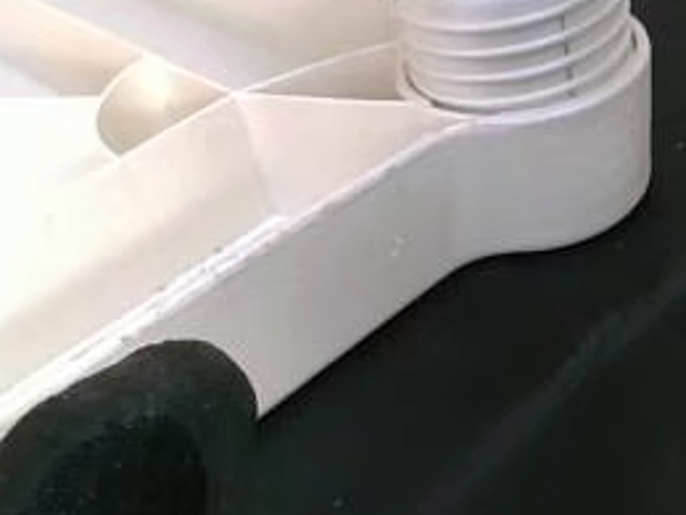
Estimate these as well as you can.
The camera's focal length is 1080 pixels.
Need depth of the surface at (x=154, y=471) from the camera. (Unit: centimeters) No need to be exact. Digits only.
8
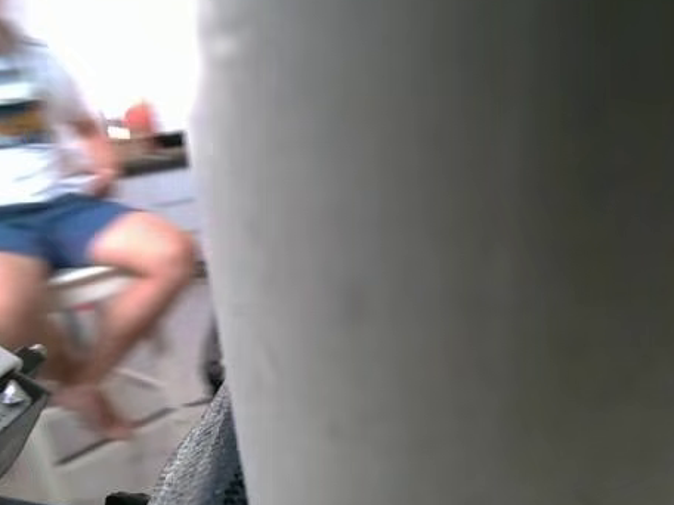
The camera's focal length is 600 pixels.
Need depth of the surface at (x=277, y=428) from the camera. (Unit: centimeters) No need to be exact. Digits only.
6
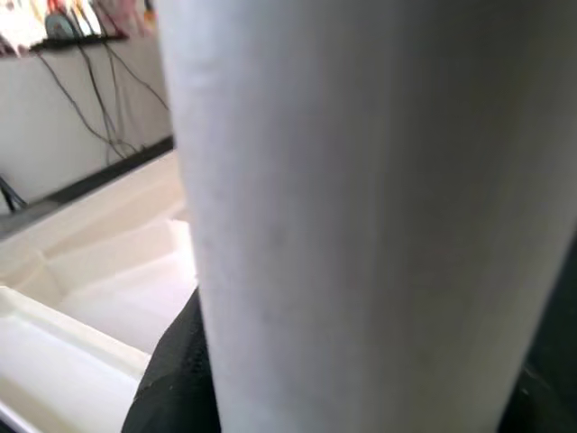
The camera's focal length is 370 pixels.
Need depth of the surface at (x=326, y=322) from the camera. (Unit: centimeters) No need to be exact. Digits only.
5
